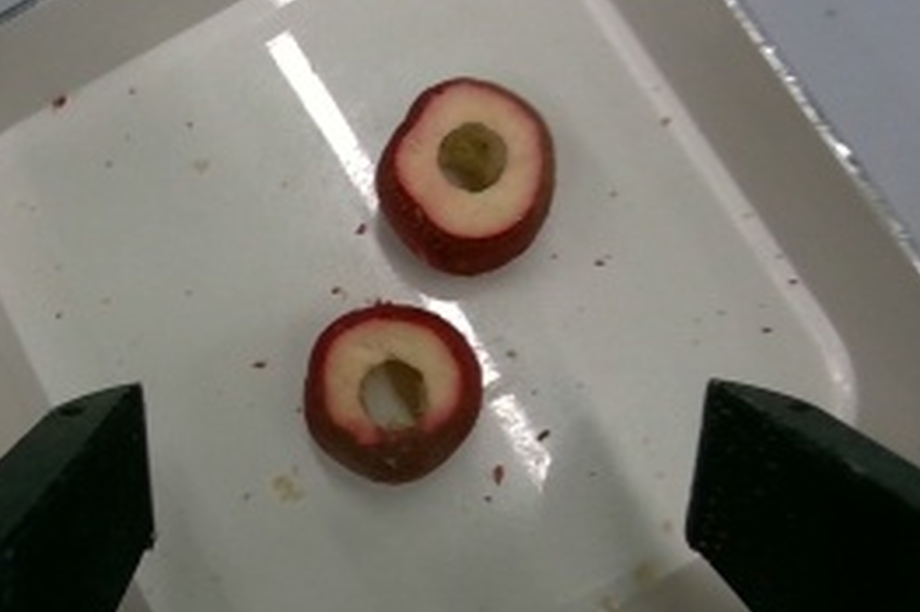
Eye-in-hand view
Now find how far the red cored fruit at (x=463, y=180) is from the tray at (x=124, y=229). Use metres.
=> 0.065 m
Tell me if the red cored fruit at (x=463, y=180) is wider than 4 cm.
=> no
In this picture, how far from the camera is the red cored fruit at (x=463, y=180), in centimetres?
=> 12.6 cm
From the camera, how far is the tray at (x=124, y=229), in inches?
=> 5.7 in
